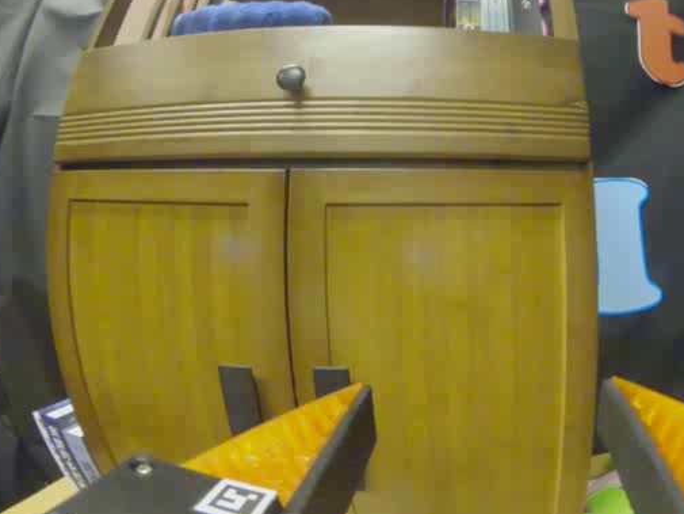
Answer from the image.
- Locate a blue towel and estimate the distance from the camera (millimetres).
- [252, 15], 397 millimeters
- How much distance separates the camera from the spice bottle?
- I don't see the spice bottle anywhere in the frame.
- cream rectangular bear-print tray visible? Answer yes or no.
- no
